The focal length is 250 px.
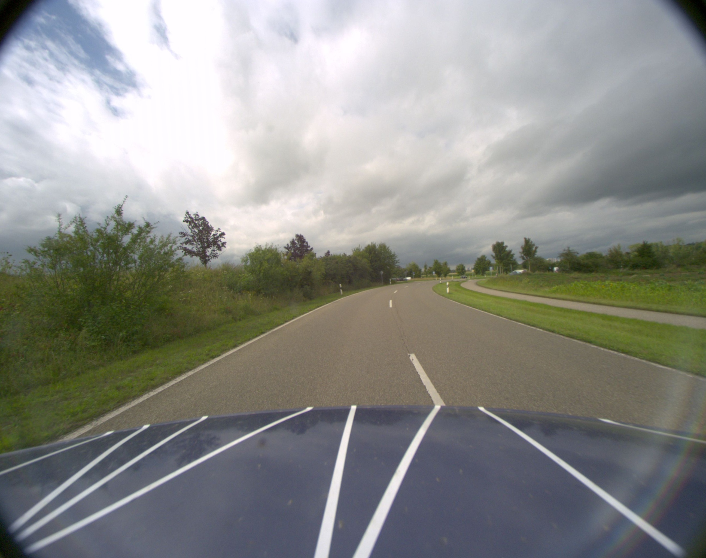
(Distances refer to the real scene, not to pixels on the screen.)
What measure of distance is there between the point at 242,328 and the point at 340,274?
21.9 m

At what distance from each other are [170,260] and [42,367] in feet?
13.3

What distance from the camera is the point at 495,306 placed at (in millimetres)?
13718

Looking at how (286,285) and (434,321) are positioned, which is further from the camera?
(286,285)

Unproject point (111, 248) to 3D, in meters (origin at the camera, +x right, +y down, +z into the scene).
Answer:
(-6.04, -0.83, 6.17)

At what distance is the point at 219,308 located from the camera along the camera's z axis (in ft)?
32.4

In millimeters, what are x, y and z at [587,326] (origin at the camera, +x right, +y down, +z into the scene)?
(7472, 1421, 7952)

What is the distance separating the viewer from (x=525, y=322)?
8.47m

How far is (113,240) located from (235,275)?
9.16 meters

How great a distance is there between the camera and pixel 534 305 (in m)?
13.0

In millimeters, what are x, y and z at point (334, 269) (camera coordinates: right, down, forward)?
(-2408, -1468, 30653)

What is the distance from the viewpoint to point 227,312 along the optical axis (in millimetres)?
10030

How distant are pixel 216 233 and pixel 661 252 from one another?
8211 centimetres

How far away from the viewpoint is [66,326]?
5.75 m

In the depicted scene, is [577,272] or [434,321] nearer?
[434,321]

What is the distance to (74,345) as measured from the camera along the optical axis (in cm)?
543

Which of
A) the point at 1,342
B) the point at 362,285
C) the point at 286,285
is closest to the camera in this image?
the point at 1,342

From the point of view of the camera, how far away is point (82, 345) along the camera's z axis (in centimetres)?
531

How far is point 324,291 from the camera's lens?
23871mm

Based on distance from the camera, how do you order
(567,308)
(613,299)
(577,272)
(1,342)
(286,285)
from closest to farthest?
(1,342) < (567,308) < (613,299) < (286,285) < (577,272)

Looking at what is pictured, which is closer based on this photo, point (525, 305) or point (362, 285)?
point (525, 305)

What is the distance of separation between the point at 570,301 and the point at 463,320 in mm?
9594

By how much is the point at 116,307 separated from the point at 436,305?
45.2 ft
